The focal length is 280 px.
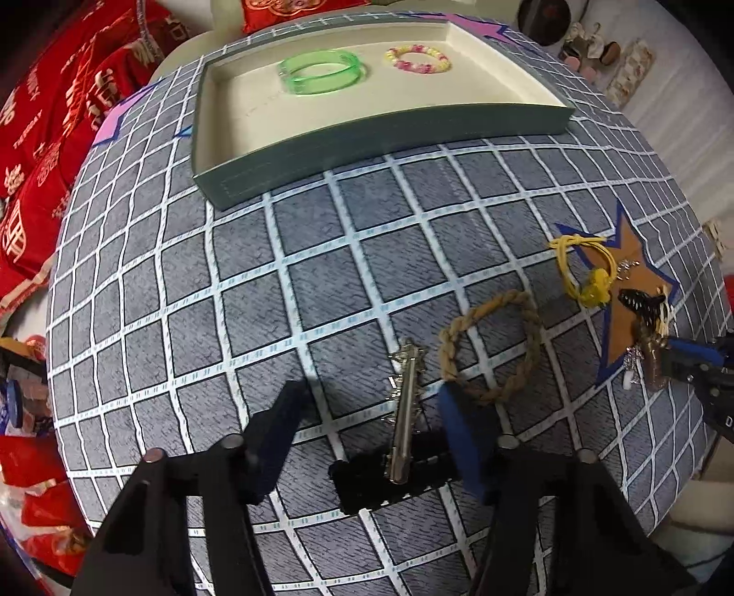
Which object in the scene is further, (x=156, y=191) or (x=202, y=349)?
(x=156, y=191)

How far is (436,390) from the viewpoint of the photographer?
0.123 metres

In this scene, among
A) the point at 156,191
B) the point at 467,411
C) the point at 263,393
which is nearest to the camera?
the point at 467,411

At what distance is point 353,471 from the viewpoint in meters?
0.108

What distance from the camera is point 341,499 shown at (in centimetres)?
10.1

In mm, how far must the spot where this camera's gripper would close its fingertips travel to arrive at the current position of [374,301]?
40

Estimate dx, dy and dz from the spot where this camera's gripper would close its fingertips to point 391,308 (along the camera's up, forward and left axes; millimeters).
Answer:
(37, 2, -10)

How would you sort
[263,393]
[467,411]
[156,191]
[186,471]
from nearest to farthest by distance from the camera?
[186,471], [467,411], [263,393], [156,191]

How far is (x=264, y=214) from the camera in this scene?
145 mm

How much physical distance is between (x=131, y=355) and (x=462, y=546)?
0.214 metres

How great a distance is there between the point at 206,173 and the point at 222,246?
43 millimetres

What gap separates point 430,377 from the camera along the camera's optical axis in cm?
12.4

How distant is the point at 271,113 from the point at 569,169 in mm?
239

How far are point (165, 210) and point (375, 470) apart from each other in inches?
8.10

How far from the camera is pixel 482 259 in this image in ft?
0.457

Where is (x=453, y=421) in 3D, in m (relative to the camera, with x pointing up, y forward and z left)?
(-0.039, 0.095, -0.030)

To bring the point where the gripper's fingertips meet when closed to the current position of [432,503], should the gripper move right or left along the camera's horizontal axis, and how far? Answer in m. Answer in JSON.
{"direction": "right", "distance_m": 0.030}

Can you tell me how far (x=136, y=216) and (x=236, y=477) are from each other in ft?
0.665

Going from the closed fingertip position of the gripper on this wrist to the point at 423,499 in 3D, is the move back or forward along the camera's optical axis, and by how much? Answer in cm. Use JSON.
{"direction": "back", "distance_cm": 2.0}

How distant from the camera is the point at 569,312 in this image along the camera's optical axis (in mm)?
133

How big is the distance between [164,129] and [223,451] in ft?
0.975

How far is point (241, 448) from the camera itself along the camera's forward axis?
0.234ft

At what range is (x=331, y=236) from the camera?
5.59 inches

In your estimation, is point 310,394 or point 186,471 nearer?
point 186,471

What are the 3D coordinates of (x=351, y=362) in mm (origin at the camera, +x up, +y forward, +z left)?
(-22, 126, 8)

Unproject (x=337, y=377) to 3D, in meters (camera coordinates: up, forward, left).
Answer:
(-0.028, 0.124, 0.015)

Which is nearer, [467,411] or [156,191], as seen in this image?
[467,411]
